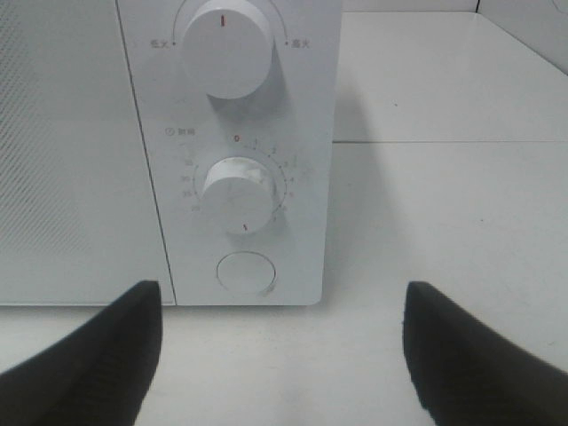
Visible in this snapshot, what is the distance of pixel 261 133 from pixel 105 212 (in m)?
0.101

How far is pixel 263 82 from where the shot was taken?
20.1 centimetres

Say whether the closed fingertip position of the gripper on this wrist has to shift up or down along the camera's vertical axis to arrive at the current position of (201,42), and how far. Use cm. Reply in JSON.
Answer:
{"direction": "up", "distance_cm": 9.2}

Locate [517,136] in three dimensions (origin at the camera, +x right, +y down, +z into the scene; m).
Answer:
(0.271, -0.070, 0.518)

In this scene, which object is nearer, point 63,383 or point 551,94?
point 63,383

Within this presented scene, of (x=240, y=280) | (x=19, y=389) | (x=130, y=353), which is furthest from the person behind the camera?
(x=240, y=280)

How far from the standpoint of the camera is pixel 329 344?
0.280 meters

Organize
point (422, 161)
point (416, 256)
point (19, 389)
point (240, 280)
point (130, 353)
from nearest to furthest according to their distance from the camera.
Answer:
point (19, 389)
point (130, 353)
point (240, 280)
point (416, 256)
point (422, 161)

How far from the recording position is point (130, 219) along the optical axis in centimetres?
24.8

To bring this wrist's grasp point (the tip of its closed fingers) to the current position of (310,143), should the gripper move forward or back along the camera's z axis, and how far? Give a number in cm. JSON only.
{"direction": "forward", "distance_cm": 9.8}

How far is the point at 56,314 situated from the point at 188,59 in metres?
0.212

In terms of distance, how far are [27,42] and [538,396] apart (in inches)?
8.66

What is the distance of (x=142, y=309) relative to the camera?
10.1 cm

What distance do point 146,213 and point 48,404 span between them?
18.7 cm

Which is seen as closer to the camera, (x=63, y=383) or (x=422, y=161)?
(x=63, y=383)

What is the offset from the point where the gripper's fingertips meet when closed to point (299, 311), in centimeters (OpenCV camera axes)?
(1.0, 4.7, 18.1)

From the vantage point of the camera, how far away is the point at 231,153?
22.2cm

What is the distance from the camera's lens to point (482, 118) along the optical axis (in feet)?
1.829

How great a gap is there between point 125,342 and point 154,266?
0.181 meters

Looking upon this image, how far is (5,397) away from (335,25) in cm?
17.1

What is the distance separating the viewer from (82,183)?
23.5 centimetres

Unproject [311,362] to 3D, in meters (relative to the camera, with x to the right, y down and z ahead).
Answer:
(0.016, 0.100, 0.269)

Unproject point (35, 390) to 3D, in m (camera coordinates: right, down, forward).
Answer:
(-0.037, 0.029, 0.067)

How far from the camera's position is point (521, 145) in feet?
1.644

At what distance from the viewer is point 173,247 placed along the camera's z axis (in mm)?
258

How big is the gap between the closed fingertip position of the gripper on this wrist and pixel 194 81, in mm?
109

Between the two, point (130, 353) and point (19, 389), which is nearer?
point (19, 389)
